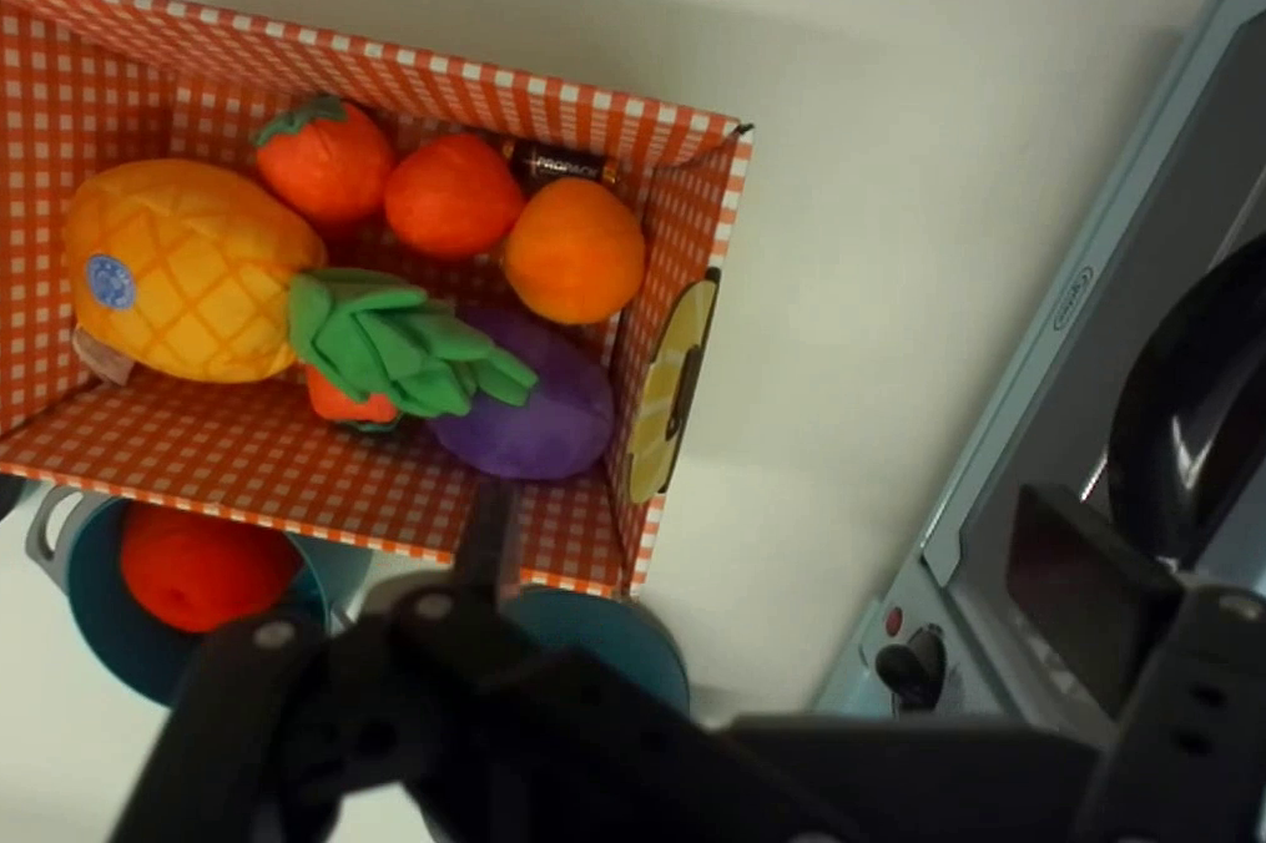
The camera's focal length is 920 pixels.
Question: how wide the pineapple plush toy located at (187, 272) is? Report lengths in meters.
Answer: 0.088 metres

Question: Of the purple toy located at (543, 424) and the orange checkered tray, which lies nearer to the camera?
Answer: the orange checkered tray

